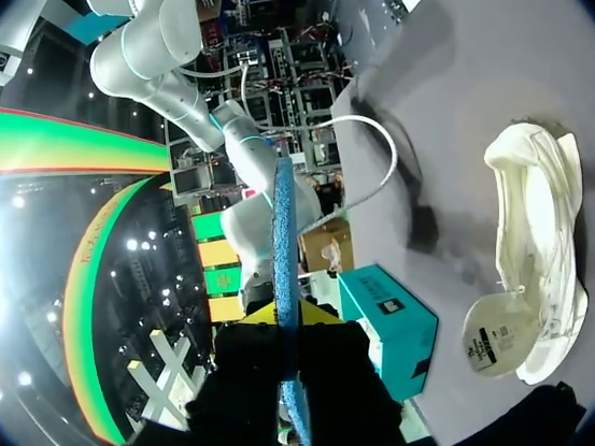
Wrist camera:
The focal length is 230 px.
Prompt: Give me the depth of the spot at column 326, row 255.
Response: Somewhere near 3.0 meters.

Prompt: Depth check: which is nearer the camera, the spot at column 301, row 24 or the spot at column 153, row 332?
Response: the spot at column 301, row 24

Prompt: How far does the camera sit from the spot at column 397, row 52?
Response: It's roughly 0.3 meters from the lens.

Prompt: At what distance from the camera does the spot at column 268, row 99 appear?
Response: 2.1 meters.

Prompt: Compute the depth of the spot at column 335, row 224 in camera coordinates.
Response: Somewhere near 3.6 meters.

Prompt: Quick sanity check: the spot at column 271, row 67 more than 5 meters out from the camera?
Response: no

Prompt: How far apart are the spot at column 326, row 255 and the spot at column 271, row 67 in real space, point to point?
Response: roughly 2.5 meters

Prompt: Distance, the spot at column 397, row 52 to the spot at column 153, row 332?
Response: Somewhere around 6.4 meters.

